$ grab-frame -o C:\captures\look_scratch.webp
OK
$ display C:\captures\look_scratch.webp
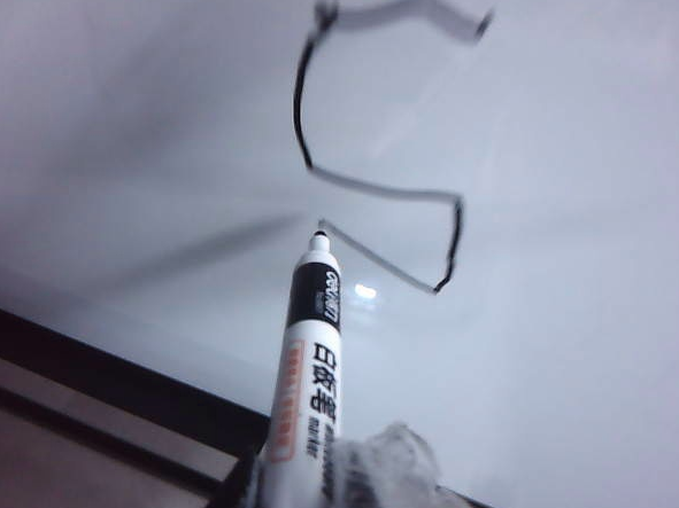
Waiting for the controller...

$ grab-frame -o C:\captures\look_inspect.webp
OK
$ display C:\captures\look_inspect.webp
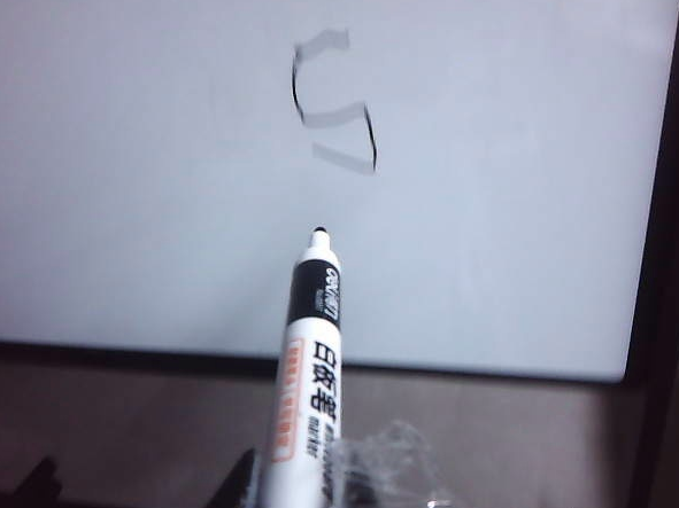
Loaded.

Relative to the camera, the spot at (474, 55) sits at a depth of 39.7cm.
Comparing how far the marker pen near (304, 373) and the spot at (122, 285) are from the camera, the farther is the spot at (122, 285).
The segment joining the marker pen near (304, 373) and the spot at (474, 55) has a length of 35.2cm.
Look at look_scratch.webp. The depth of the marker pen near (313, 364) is 11.4cm.
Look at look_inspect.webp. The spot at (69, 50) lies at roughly 47.9cm from the camera.
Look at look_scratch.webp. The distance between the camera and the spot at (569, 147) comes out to 14.9cm.
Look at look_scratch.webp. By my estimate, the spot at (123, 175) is 24.2cm from the camera.
